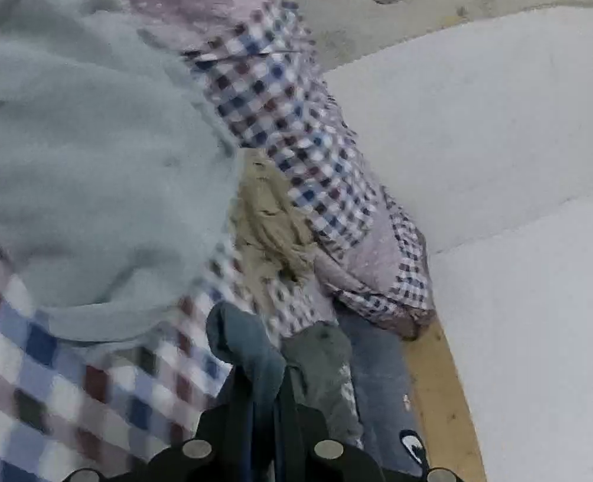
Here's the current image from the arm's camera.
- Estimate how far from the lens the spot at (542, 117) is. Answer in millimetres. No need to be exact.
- 1291 mm
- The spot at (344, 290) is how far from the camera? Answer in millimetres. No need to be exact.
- 1109 mm
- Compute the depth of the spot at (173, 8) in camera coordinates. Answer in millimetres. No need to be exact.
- 488 mm
